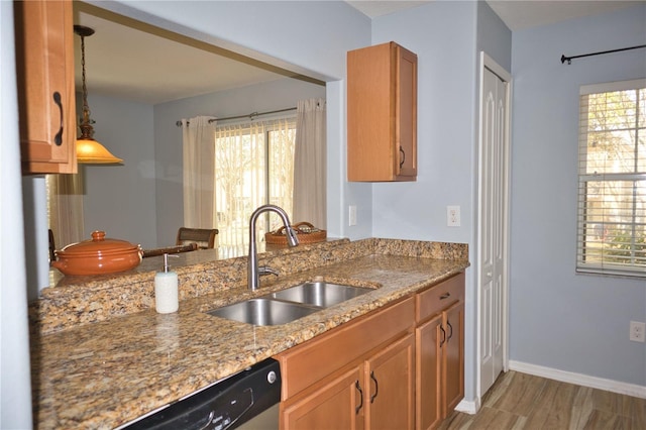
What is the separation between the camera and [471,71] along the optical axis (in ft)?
8.27

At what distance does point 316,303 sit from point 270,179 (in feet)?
8.21

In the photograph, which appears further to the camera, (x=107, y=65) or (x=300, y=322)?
(x=107, y=65)

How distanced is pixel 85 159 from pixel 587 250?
353 centimetres

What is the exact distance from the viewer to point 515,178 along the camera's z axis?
3.16 meters

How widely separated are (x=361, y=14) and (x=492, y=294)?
1.98 m

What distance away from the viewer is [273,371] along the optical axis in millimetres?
1220

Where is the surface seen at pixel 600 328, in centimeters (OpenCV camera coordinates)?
(182, 75, 289)

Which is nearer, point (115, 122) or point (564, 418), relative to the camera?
point (564, 418)

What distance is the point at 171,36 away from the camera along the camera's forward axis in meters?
3.17

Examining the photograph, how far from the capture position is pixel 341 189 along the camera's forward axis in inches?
106

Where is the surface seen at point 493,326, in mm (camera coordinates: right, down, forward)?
(1135, 745, 2938)

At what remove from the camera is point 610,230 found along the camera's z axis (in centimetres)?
285

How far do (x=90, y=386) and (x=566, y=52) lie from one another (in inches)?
128

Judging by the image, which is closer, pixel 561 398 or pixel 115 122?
pixel 561 398

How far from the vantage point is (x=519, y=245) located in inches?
125

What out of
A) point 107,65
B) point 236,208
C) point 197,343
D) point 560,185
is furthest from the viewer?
point 236,208

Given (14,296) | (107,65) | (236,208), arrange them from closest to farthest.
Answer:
(14,296) → (107,65) → (236,208)

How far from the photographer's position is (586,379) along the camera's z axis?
2.93 meters

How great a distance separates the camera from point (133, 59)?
3.79 m

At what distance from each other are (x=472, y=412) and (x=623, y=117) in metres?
2.06

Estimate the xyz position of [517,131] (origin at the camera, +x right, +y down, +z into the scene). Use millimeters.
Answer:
(1385, -594, 3137)

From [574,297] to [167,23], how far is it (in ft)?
9.63
